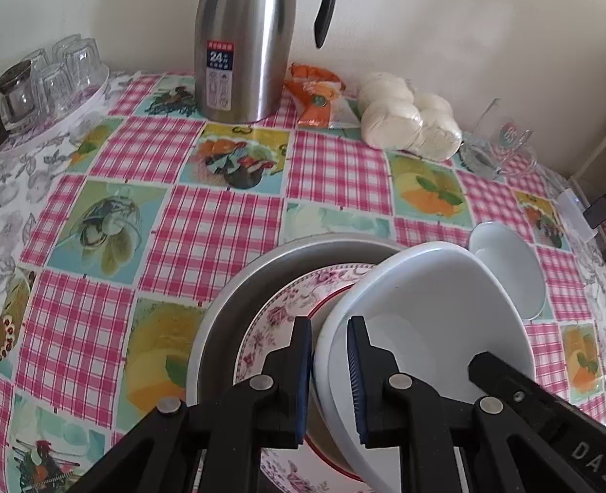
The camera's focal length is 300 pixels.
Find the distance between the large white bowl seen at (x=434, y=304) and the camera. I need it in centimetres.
around 14.7 centimetres
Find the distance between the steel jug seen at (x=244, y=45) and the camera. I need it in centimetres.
around 28.3 centimetres
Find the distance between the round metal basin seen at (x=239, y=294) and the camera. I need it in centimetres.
around 19.1 centimetres
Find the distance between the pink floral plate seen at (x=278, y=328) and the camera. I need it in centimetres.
around 20.0 centimetres
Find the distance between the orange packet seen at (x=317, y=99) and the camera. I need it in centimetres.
around 36.3 centimetres
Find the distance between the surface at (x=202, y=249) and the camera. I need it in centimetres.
around 27.1 centimetres
